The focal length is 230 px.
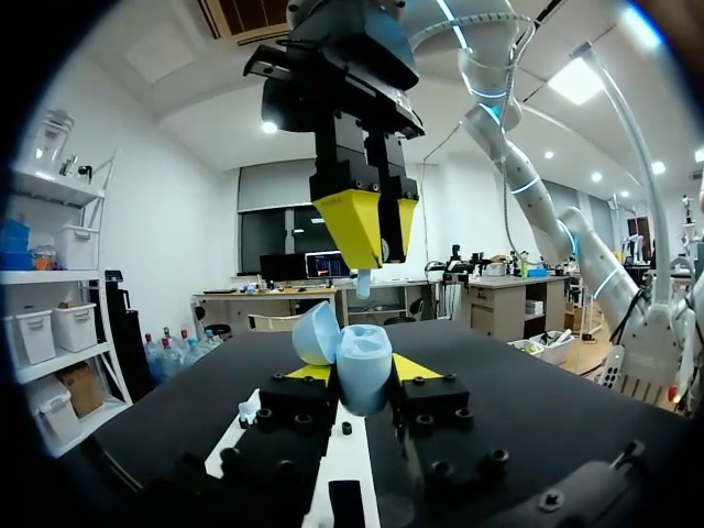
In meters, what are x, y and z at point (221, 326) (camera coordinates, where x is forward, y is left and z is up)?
(2.022, 1.456, -0.594)

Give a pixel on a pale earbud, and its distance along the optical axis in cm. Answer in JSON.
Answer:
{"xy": [363, 284], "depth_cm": 12.5}

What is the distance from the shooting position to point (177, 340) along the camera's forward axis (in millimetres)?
1352

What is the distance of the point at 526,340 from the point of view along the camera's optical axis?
58.18 inches

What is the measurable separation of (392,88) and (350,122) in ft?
0.142

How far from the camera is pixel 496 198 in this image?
2859 millimetres

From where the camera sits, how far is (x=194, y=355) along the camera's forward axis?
1219mm

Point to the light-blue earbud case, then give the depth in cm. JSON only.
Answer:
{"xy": [354, 356], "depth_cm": 9.0}

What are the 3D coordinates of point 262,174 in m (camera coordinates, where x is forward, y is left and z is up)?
(2.921, 1.446, 1.358)

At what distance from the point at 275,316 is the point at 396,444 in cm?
277.0

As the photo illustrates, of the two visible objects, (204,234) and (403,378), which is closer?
(403,378)

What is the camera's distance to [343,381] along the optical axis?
0.093 metres

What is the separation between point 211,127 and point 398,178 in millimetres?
2605

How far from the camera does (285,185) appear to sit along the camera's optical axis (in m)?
2.949

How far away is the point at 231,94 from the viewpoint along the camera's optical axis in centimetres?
129.7

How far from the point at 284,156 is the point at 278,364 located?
3011mm

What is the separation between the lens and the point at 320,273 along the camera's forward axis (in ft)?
8.901

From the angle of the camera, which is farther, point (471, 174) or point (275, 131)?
point (471, 174)

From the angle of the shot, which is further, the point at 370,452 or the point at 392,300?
the point at 392,300
